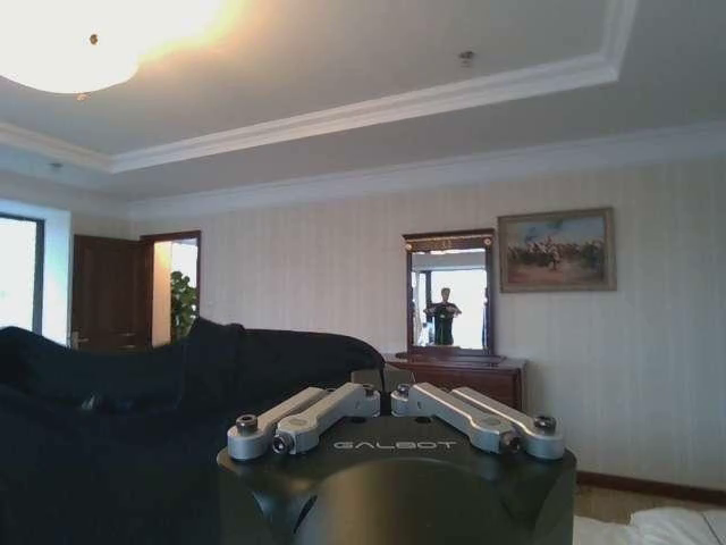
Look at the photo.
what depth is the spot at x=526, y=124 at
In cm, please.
294.6 cm
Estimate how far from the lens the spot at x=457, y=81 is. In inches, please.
102.8 in
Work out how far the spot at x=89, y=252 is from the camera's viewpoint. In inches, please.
182.1 in
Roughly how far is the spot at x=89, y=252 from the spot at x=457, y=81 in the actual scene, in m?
4.059 m
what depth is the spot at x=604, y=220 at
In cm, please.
320.3 cm
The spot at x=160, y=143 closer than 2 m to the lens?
no
